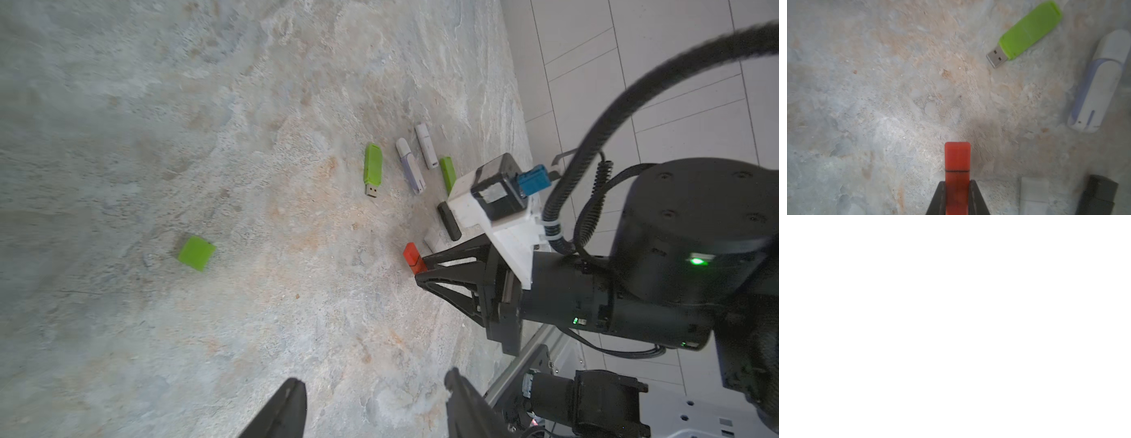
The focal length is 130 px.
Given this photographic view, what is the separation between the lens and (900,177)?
12.6 cm

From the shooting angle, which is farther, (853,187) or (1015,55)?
(853,187)

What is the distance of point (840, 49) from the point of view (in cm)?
12.5

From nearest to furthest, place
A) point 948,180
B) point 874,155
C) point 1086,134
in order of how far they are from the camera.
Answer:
1. point 948,180
2. point 1086,134
3. point 874,155

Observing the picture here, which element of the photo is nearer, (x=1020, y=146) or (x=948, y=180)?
(x=948, y=180)

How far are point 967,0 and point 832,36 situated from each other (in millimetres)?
131

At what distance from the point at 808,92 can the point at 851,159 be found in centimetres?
7.9

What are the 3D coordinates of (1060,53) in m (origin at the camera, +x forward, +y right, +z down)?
(0.104, 0.079, -0.039)

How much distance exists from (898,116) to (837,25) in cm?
10.0

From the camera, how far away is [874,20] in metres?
0.120

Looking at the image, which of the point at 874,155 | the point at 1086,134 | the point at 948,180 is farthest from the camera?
the point at 874,155

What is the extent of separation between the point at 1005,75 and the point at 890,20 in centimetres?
11.2

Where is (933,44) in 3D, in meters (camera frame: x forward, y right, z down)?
(0.115, -0.023, -0.051)

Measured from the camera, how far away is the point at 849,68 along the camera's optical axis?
12.5 centimetres

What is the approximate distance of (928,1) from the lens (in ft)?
0.372

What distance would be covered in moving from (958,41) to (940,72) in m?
0.029

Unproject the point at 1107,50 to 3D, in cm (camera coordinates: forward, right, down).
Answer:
(9.5, 10.4, -3.7)

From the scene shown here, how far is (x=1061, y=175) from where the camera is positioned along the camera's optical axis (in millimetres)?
109

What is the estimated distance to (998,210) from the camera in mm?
116

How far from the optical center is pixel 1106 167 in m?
0.105

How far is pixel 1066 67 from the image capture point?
0.343ft

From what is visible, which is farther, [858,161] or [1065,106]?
[858,161]

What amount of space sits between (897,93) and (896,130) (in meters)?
0.034
